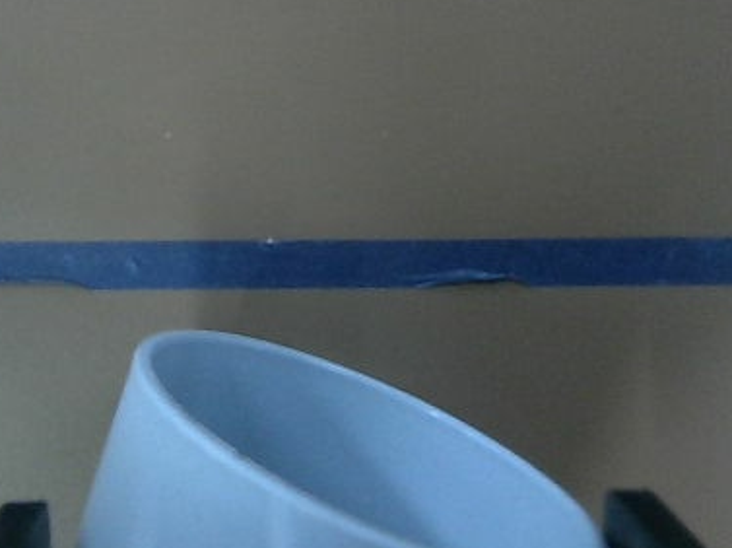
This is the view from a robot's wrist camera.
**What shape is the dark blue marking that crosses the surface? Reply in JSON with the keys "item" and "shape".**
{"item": "dark blue marking", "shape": "long straight strip"}

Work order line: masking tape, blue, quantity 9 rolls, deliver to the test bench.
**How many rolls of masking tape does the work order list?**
The work order lists 9 rolls of masking tape.

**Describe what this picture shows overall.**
A light blue, open-topped container is in the lower part of the view, in front of a plain grey-brown surface. A dark blue band runs straight across the surface behind it, with its lower edge lifting in places. Dark gripper tips show at the bottom left and right.

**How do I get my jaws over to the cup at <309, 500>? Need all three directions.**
left by 0.4 cm, up by 2.0 cm, back by 3.7 cm

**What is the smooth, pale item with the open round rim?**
A light blue cup

